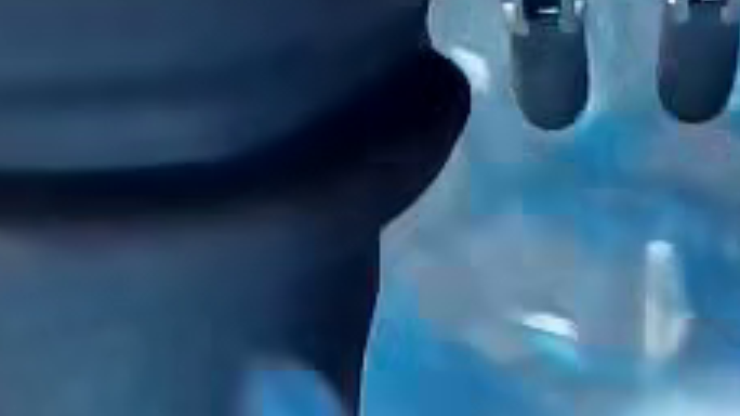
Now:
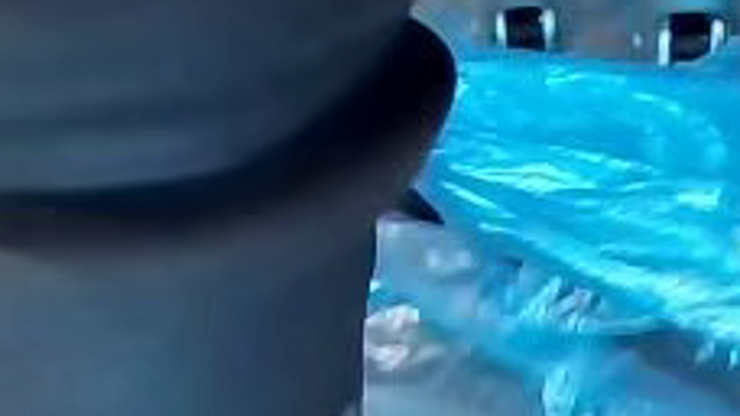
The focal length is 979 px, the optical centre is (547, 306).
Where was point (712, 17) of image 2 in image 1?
moved
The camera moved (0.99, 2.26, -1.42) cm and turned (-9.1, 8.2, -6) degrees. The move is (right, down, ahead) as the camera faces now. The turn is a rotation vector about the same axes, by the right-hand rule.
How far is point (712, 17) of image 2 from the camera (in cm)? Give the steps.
In image 1: it moved, so can't triangulate
Depth ≈ 16.4 cm
